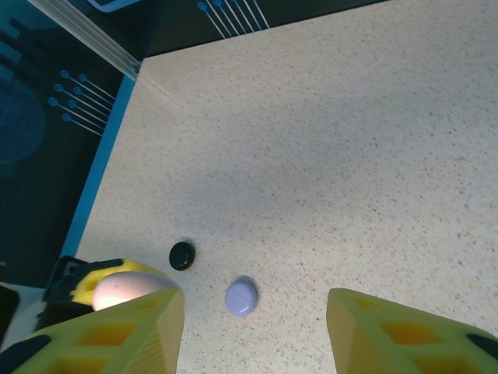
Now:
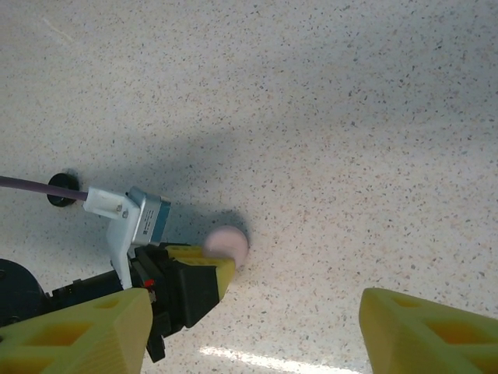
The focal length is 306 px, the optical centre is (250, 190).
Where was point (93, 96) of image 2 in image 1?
[218, 181]
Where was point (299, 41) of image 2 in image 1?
[413, 178]
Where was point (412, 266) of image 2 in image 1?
out of view
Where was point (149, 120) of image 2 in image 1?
[266, 214]
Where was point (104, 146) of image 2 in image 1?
[223, 227]
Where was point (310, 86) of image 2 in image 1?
[421, 220]
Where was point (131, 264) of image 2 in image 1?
moved
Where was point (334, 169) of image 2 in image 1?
[439, 300]
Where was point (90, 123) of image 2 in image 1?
[213, 203]
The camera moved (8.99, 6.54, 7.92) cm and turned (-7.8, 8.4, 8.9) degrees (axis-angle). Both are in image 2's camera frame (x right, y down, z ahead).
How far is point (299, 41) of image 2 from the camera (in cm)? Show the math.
In image 1: (413, 178)
Lens distortion: small
Without the rotation = (413, 178) rotated by (7.8, -8.4, -8.9) degrees = (355, 117)
Shift in y = 117 − 41 = 76 px
Pixels from centre = 117 − 190 = -73 px
Depth = (focal length × move down − pixels from centre × move ahead) / shift = (306 × 6.54 − (-73) × 7.92) / 76 = (2001.24 − (-578.16)) / 76 = 2579.4 / 76 = 33.9 cm
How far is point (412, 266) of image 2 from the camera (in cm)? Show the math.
In image 1: out of view, so can't triangulate
Estimated depth ≈ 26.6 cm
